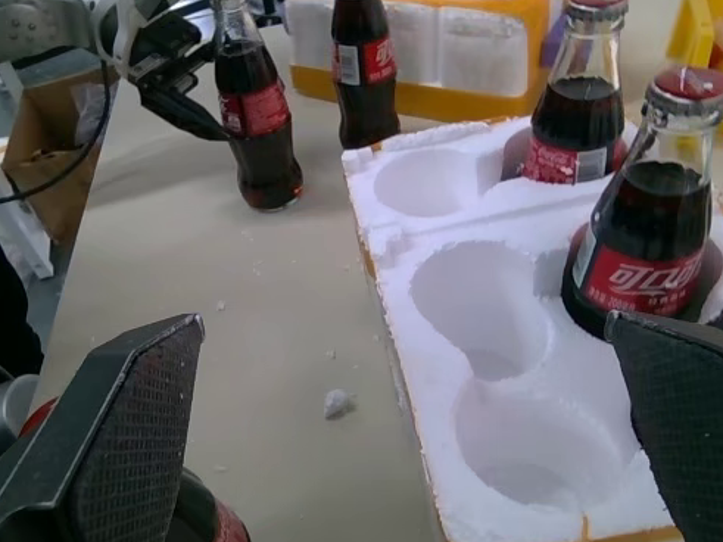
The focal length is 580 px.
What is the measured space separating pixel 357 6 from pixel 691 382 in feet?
1.42

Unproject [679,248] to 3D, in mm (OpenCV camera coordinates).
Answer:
(132, -9, 251)

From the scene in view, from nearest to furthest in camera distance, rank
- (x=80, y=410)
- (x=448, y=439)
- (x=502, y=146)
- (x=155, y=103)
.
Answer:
(x=80, y=410)
(x=448, y=439)
(x=502, y=146)
(x=155, y=103)

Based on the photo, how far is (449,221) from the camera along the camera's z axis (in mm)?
320

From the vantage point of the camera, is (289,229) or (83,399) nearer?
(83,399)

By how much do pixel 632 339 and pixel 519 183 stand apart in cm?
25.1

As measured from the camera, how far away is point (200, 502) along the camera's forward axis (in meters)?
0.20

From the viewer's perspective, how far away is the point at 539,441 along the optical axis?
0.826 feet

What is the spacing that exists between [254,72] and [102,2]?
0.13 m

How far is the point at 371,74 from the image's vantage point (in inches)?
19.00

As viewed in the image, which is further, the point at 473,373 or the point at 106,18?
the point at 106,18

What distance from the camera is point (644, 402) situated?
0.312 ft

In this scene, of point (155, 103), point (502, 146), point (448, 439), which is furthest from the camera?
point (155, 103)

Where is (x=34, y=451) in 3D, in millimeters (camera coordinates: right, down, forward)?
(-34, 19, 57)

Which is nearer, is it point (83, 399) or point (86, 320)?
point (83, 399)

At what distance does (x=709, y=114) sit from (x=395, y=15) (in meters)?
0.35

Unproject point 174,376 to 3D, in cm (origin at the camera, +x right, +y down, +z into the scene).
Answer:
(-2.8, 1.6, 8.4)

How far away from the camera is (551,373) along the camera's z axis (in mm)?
277

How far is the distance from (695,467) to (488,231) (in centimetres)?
24.0

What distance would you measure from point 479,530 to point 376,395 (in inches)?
6.29

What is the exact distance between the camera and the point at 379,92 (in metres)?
0.49

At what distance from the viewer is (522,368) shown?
0.29 m

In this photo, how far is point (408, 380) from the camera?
253 mm
